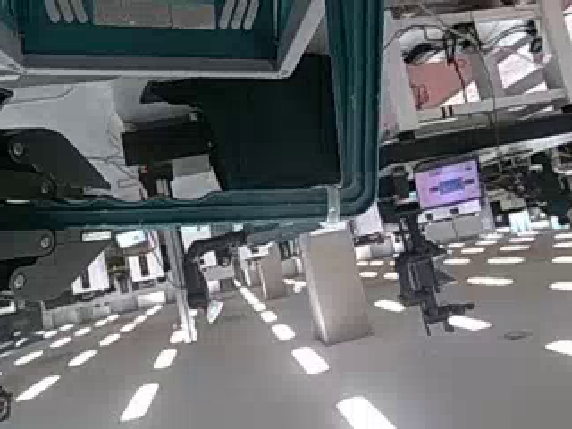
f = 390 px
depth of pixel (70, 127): 250 cm
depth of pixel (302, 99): 231 cm
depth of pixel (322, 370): 425 cm
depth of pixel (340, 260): 515 cm
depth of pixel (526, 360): 357 cm
